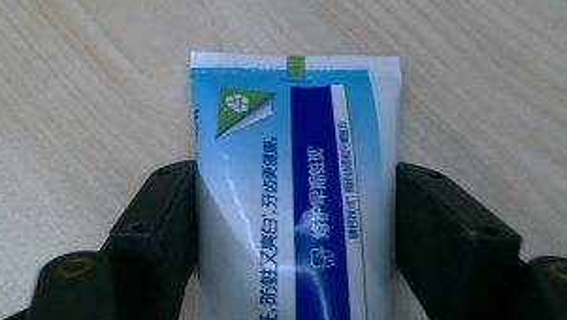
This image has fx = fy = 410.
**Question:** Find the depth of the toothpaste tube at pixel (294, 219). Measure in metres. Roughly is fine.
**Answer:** Approximately 0.10 metres

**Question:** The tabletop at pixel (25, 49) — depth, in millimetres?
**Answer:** Approximately 119 millimetres

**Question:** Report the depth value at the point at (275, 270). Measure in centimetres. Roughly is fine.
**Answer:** Approximately 8 centimetres

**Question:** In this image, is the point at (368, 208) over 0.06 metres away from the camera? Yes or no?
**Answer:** Yes

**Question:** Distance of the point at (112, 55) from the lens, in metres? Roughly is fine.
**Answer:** Approximately 0.12 metres

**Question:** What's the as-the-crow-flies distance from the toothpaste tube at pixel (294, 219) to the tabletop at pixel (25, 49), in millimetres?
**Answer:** Approximately 97 millimetres

